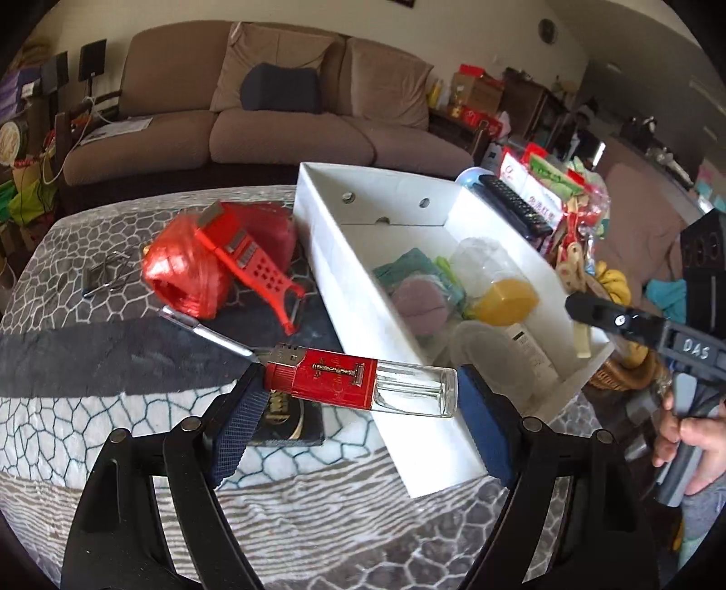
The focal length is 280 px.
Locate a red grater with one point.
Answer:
[254, 261]

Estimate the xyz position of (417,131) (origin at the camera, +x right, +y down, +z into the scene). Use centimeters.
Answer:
(31.0, -88.8, 134.5)

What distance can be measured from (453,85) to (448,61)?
204 mm

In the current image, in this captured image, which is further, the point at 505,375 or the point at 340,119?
the point at 340,119

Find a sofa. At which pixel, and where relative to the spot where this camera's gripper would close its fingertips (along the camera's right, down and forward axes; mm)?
[272,123], offset (-324, -658, 728)

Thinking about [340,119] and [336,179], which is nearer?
[336,179]

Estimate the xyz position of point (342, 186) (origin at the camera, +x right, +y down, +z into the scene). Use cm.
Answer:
(-2.7, -15.6, 39.3)

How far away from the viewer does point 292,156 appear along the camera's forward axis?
2.880ft

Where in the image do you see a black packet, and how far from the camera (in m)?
(291, 420), 0.191 m

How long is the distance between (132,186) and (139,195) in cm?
4.6

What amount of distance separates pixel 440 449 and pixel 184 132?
106.7 centimetres

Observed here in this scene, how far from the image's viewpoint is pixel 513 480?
0.058m

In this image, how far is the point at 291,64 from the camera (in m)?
0.966

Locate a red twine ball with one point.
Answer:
[186,272]

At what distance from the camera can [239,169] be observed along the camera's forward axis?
826 mm

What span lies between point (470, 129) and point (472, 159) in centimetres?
18.2

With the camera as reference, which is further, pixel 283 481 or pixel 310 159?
pixel 310 159

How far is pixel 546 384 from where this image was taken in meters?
0.261

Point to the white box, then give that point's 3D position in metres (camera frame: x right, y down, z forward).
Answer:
[363, 291], at (0.002, -0.001, 0.209)

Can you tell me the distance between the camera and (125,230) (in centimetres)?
31.3

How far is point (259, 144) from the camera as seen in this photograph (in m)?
0.808

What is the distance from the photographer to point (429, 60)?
4.653ft
